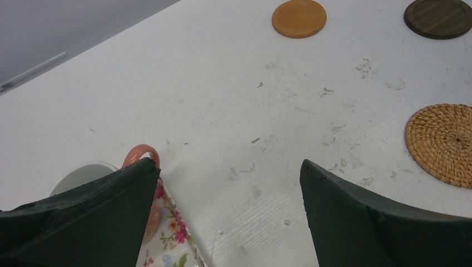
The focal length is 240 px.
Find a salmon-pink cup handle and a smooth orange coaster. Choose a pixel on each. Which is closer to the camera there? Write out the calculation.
Salmon-pink cup handle: at (139, 149), depth ≈ 25.0 cm
Smooth orange coaster: at (299, 16), depth ≈ 40.6 cm
Depths: 25.0 < 40.6
Closer: salmon-pink cup handle
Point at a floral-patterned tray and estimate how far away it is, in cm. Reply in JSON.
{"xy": [171, 250], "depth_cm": 27.7}
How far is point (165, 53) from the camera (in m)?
0.425
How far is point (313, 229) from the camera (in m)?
0.122
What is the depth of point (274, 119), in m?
0.332
